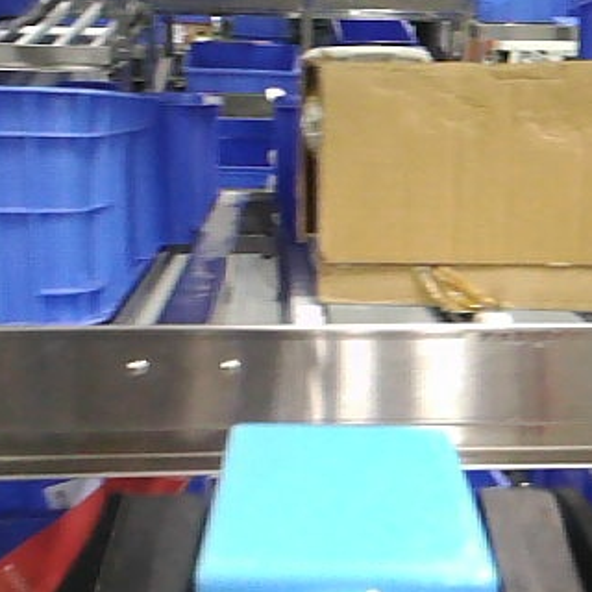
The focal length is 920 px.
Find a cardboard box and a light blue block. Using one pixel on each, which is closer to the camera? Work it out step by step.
Cardboard box: pixel (513, 174), depth ≈ 71.1 cm
Light blue block: pixel (346, 496), depth ≈ 9.9 cm
Comparison: 9.9 < 71.1
Answer: light blue block
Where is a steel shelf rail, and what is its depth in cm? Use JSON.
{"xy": [337, 385], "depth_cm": 60.6}
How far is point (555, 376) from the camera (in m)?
0.62
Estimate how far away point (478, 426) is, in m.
0.62
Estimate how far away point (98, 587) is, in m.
0.09
